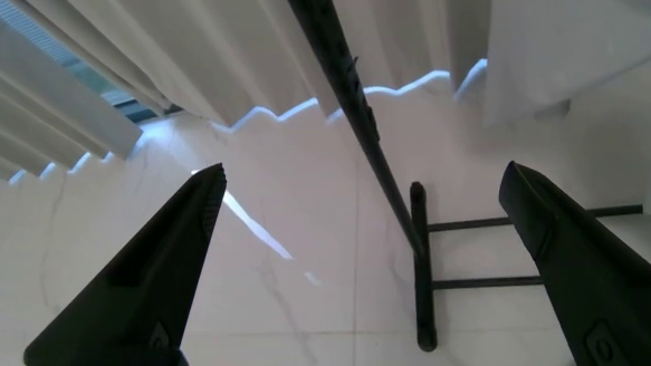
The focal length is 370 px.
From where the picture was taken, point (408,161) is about 1031mm away.
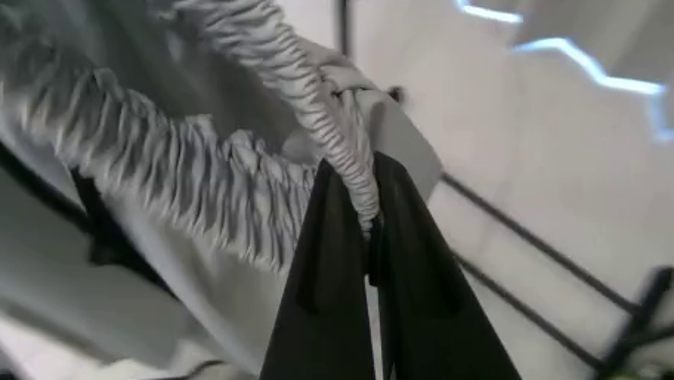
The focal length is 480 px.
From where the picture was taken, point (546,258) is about 1038mm away.
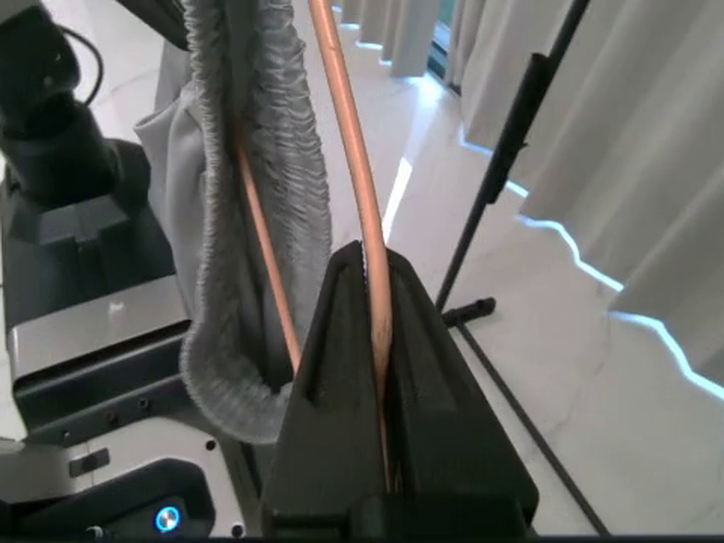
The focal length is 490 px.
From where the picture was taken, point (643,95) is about 1262mm away.
